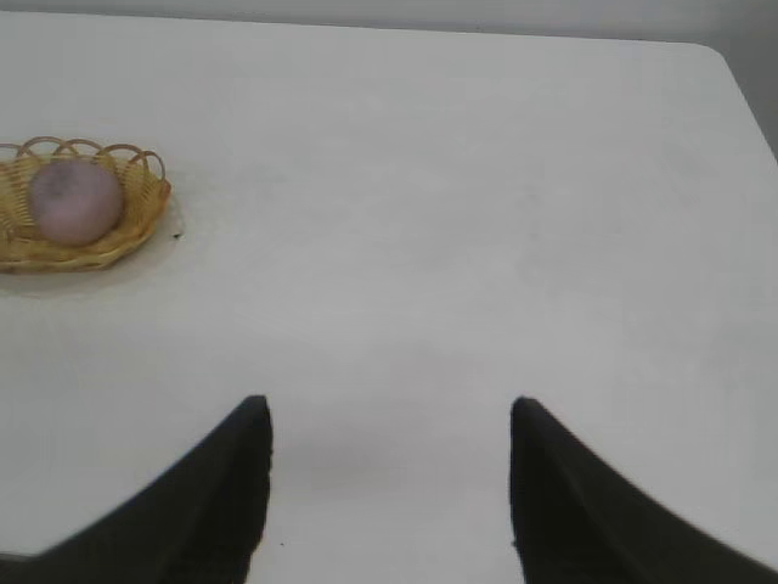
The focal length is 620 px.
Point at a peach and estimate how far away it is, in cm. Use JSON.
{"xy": [77, 201], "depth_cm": 43.3}
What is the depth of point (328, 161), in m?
0.539
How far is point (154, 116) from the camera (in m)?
0.582
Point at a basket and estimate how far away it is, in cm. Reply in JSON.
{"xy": [144, 201], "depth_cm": 47.0}
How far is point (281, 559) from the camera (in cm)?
32.5
